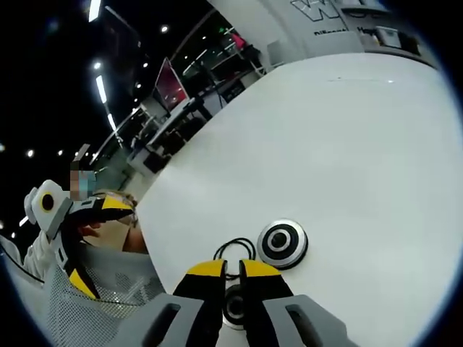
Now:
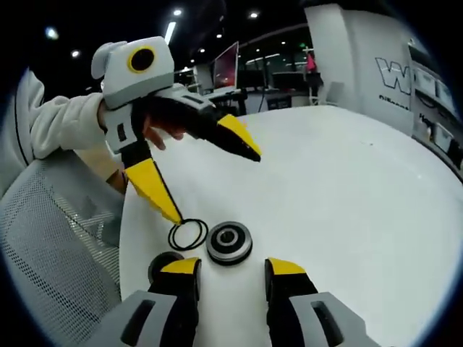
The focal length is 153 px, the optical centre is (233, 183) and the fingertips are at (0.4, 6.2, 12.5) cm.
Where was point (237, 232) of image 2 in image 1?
[286, 230]
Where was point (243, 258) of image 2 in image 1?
[302, 255]
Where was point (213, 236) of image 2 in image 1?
[263, 246]
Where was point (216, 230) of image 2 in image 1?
[264, 238]
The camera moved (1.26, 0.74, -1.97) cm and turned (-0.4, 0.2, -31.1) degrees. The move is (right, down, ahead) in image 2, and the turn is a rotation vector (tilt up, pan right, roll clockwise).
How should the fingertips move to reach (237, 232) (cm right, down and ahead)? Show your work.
Same point in image 1: (286, 230)
Lens distortion: small
Corrected for the turn = (286, 230) rotated by (0.4, -0.2, 31.1) degrees = (254, 249)
Shift in x = 254 - 237 = 17 px
Pixels from centre = 254 - 233 = 21 px
Depth = (focal length * move right - pixels from centre * move ahead) / shift = (153 * 1.26 - 21 * (-1.97)) / 17 = (192.78 - (-41.37)) / 17 = 234.15 / 17 = 13.8 cm
Right of the camera ≈ 0.4 cm
Down from the camera ≈ 4.6 cm
From the fingertips = (right, down, depth) - fingertips = (0.4, 4.6, 13.8) - (0.4, 6.2, 12.5) = (0.0, -1.6, 1.3) cm
Would closing now pinch that exact spot? maybe
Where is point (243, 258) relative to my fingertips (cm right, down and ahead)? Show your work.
Same point in image 1: (302, 255)
Lens distortion: too large to triangulate
Estimated depth ≈ 12.6 cm
Right of the camera ≈ 0.8 cm
Down from the camera ≈ 6.7 cm
From the fingertips = (right, down, depth) - fingertips = (0.8, 6.7, 12.6) - (0.4, 6.2, 12.5) = (0.4, 0.5, 0.1) cm
Would closing now pinch that exact spot? yes
